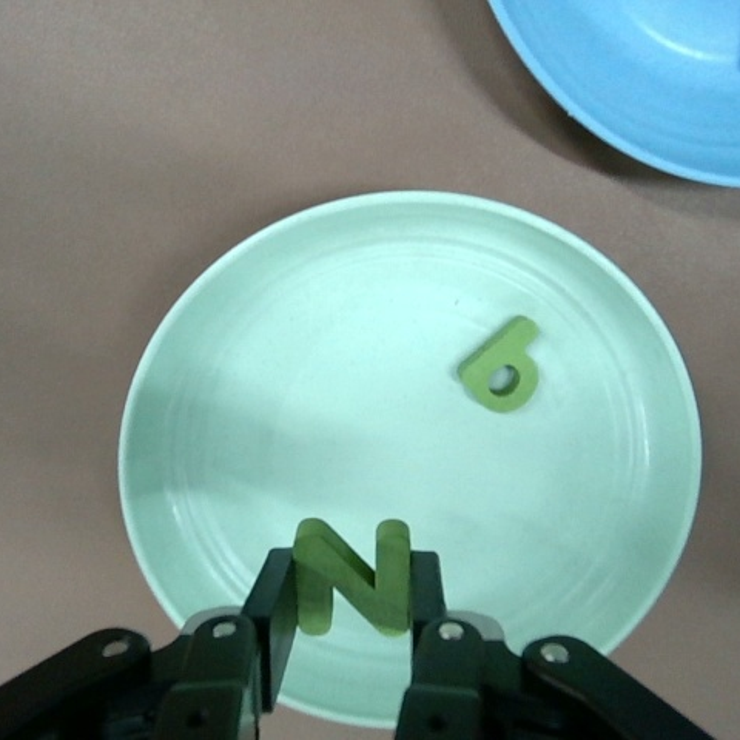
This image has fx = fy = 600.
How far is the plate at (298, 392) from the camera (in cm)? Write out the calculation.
Physical size: about 18.8 cm
Opposite edges: (130, 394), (699, 438)
Size in the image = sqrt((699 - 130)^2 + (438 - 394)^2) = 571 px
Distance from the camera = focal length * physical size / size in the image = 600 * 18.8 / 571 = 19.8 cm
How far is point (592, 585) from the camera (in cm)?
22.8
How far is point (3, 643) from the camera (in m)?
0.247
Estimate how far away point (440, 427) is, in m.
0.221
